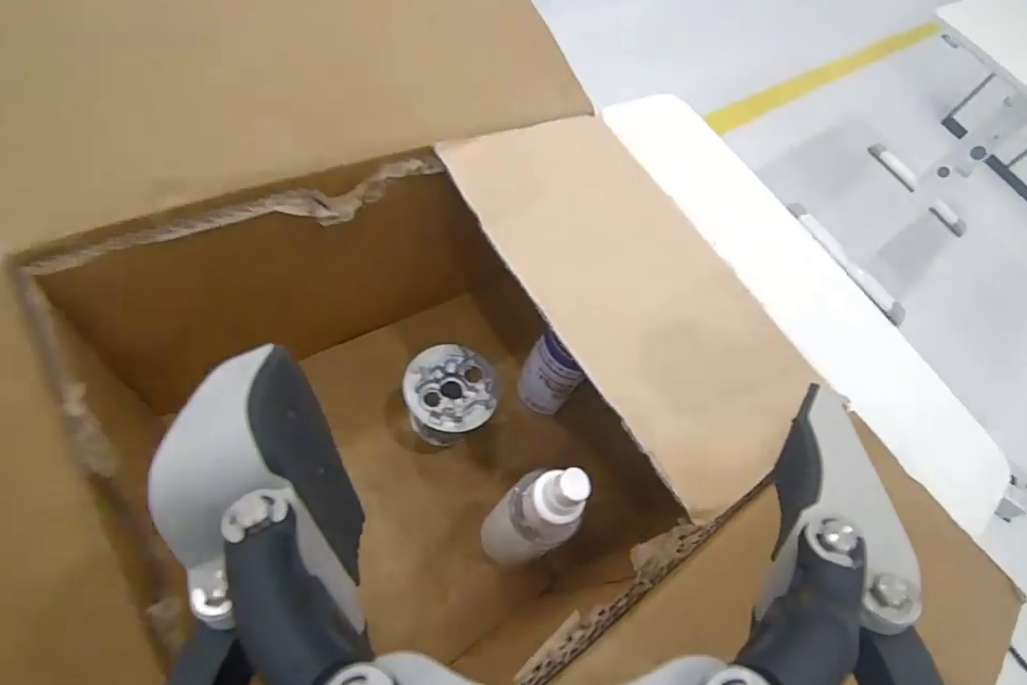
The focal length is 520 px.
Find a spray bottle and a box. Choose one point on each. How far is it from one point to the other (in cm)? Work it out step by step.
Spray bottle: pixel (536, 512), depth ≈ 24.4 cm
Box: pixel (220, 112), depth ≈ 22.9 cm
Difference in the image plane ≈ 23.5 cm
Depth difference = 24.4 - 22.9 = 1.5 cm
Straight-line distance = √(difference in the image plane² + depth difference²) = √(23.5² + 1.5²) = 23.5 cm
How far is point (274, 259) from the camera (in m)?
0.265
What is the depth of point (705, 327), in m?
0.274
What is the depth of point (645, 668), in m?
0.184
